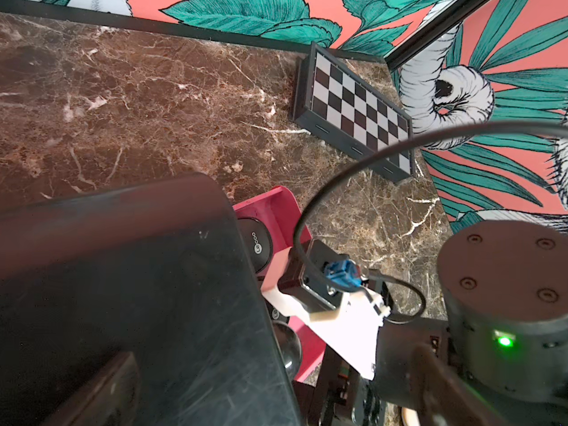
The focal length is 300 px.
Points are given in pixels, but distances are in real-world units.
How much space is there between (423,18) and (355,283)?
0.639 m

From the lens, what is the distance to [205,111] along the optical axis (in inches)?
14.23

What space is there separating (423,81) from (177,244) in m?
0.751

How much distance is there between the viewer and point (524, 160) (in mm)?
599

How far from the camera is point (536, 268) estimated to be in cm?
12.4

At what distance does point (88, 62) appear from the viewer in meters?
0.293

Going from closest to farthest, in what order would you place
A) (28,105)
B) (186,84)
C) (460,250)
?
(460,250)
(28,105)
(186,84)

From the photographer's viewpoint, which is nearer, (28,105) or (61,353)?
(61,353)

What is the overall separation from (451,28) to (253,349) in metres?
0.748

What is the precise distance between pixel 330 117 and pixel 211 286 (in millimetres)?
370

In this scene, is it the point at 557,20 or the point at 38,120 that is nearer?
the point at 38,120

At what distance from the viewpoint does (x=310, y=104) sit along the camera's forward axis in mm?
422

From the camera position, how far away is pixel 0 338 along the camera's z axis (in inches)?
3.35

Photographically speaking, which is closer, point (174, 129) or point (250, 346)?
point (250, 346)

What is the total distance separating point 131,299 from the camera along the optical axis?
0.343ft

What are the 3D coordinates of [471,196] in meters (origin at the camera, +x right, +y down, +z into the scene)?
(0.412, -0.035, 0.684)

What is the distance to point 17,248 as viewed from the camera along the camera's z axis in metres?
0.094

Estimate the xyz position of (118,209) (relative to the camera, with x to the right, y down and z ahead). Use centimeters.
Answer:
(-6.4, -0.1, 11.4)

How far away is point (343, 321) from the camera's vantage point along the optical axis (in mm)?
198

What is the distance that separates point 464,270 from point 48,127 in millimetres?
330

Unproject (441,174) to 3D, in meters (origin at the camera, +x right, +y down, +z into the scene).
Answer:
(0.368, -0.087, 0.722)

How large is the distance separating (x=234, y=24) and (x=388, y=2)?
0.292 meters

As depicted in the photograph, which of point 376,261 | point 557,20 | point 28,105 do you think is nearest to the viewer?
point 28,105
